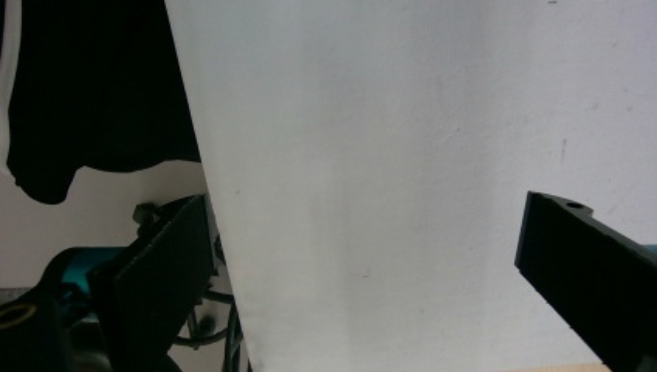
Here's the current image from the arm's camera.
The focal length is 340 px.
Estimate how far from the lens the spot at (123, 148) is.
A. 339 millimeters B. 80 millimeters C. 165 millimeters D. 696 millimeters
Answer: A.
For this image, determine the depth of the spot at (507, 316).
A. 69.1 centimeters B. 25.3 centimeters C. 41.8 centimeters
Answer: B.
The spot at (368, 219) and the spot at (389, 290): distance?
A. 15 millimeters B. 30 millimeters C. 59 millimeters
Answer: C.
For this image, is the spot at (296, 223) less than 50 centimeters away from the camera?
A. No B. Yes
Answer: B.
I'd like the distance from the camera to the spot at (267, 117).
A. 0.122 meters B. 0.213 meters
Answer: B.
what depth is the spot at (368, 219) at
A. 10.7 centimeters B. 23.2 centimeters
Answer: B.
